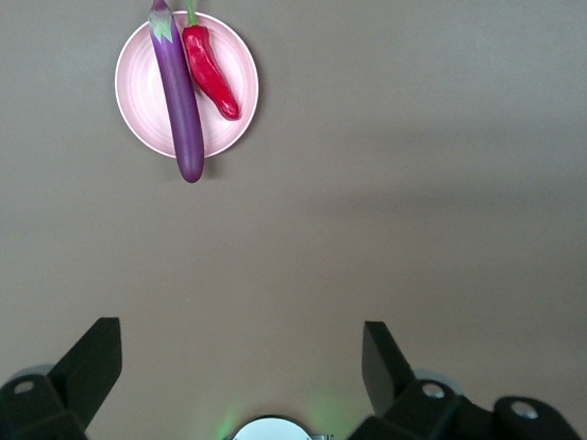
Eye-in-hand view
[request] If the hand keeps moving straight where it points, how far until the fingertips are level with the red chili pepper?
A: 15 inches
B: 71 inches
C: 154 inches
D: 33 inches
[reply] A
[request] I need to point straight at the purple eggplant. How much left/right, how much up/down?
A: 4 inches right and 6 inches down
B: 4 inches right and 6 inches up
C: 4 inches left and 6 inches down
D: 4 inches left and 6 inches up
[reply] D
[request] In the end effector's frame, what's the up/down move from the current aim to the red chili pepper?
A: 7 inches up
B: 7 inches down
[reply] A
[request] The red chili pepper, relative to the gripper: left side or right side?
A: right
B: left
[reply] B
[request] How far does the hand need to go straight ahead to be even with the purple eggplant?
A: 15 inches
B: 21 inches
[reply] A
